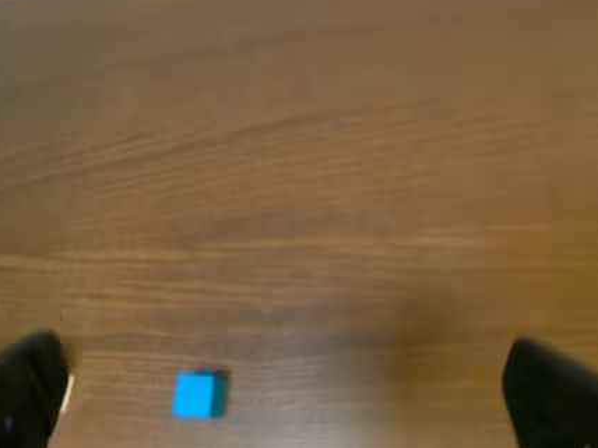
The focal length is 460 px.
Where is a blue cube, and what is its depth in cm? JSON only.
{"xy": [201, 388], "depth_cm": 29.9}
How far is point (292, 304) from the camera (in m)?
0.335
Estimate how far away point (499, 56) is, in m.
0.384
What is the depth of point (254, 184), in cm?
38.6
